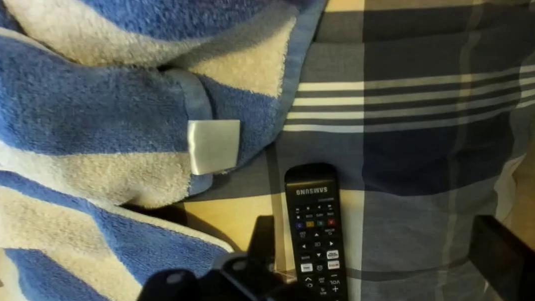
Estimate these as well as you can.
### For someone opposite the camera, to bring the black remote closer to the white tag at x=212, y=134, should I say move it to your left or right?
Right

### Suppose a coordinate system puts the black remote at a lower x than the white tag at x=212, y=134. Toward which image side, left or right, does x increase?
Left

